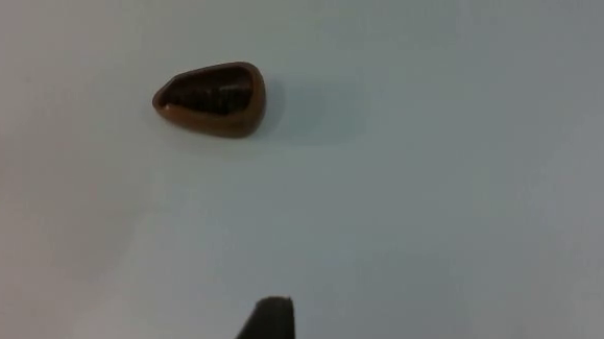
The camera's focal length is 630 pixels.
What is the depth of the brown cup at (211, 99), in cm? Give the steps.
Actual size: about 9.4 cm
Edge pixels: (152, 99), (265, 99)
Size in pixels = 265 - 152 = 113 px
Distance = focal length * actual size / size in pixels = 630 * 9.4 / 113 = 52.4 cm
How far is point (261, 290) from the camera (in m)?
0.435
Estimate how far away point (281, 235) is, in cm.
46.3
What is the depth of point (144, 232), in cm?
47.2
